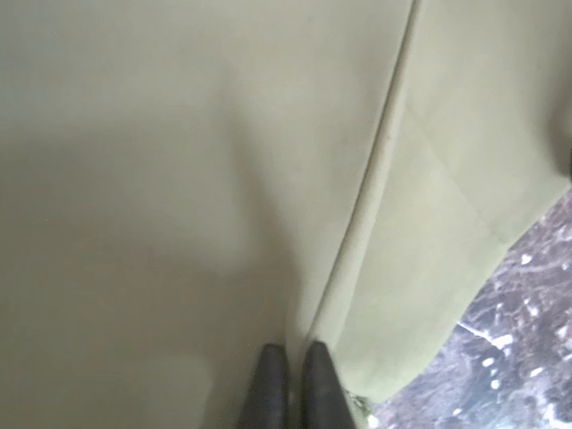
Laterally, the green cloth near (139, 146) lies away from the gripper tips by 0.040 m to the left.
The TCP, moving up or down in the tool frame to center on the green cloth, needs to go 0.050 m up.
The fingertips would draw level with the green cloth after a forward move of 0.025 m.
